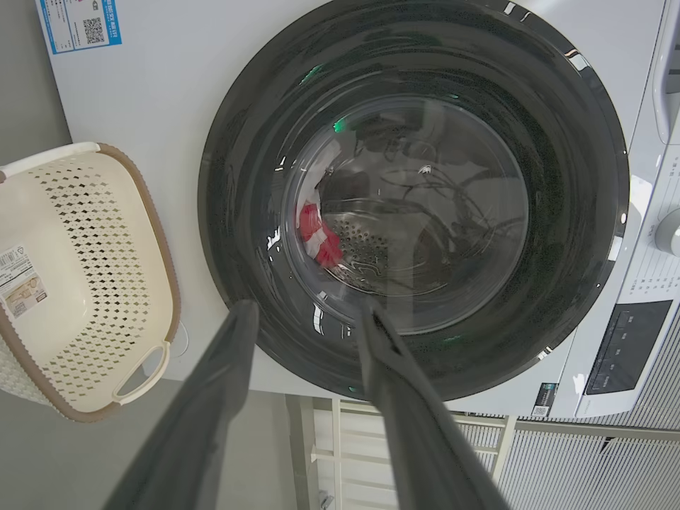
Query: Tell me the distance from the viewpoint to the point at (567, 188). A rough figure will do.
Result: 36 cm
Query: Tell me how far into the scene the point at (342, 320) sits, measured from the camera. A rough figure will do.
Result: 47 cm
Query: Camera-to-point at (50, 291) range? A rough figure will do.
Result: 43 cm
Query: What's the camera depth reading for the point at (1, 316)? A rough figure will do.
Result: 27 cm
